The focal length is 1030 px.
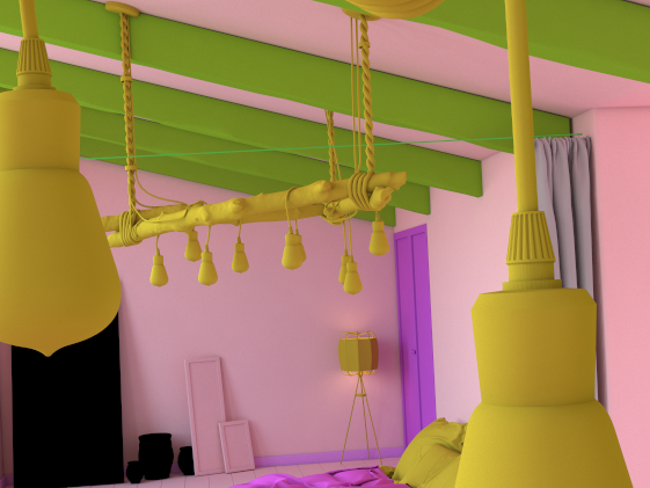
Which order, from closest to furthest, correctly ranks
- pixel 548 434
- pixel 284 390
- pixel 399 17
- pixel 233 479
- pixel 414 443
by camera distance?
pixel 548 434 → pixel 399 17 → pixel 414 443 → pixel 233 479 → pixel 284 390

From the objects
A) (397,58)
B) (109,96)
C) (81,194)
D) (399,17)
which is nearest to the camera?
(81,194)

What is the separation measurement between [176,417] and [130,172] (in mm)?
6098

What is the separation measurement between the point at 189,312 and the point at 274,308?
0.95 m

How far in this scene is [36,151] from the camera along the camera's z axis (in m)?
0.68

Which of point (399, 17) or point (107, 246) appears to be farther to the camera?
point (399, 17)

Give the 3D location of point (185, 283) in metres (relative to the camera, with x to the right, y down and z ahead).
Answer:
(-1.56, 0.44, 11.54)

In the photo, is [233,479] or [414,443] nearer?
[414,443]

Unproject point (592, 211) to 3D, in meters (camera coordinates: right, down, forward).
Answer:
(1.56, -0.19, 5.99)

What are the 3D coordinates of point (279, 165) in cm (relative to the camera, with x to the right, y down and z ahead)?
(-43, -75, 986)

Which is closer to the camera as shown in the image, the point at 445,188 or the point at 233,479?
the point at 445,188

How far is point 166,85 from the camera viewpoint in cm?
789

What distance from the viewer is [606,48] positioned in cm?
416

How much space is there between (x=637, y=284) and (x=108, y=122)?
555cm

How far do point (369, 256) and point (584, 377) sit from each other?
11.4m

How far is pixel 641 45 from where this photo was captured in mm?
4176

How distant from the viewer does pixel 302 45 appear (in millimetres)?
5919

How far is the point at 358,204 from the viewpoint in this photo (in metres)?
5.03

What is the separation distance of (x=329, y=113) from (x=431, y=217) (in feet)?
12.6

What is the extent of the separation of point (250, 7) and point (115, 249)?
6.51m

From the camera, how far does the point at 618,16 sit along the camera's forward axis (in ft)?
13.7

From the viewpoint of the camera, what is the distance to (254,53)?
6019 millimetres

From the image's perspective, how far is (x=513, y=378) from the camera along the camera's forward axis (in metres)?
0.47
